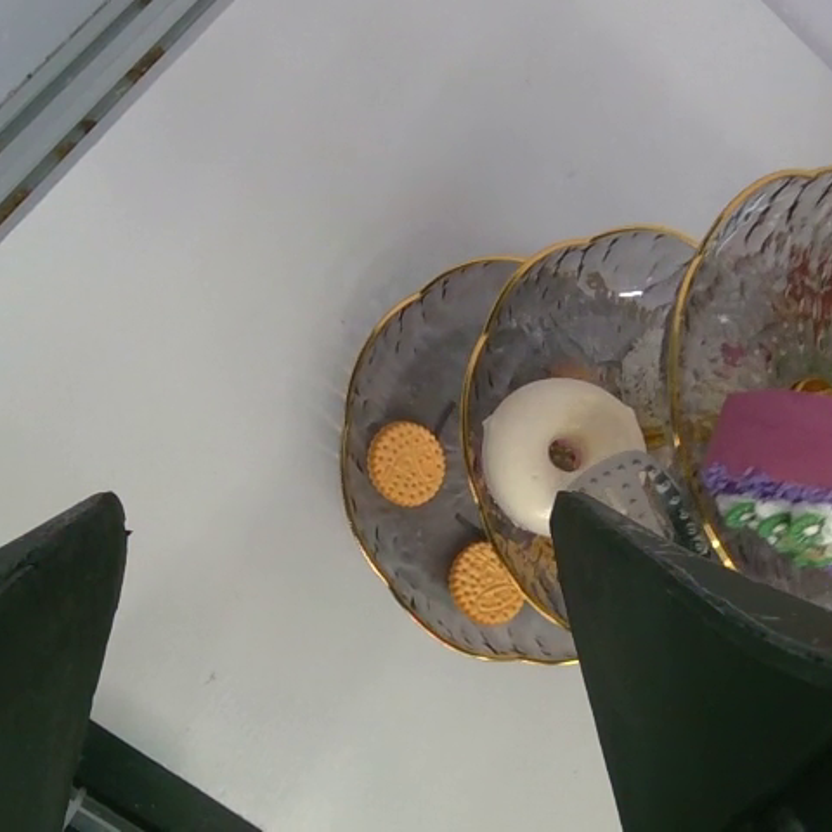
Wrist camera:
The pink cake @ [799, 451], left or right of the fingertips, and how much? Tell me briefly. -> About 13 cm right, I think.
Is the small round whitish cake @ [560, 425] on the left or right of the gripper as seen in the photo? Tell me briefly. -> From what I can see, right.
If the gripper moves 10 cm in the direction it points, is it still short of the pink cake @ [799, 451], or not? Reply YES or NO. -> NO
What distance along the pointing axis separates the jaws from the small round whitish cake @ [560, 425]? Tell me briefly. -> 11 cm along the approach axis.
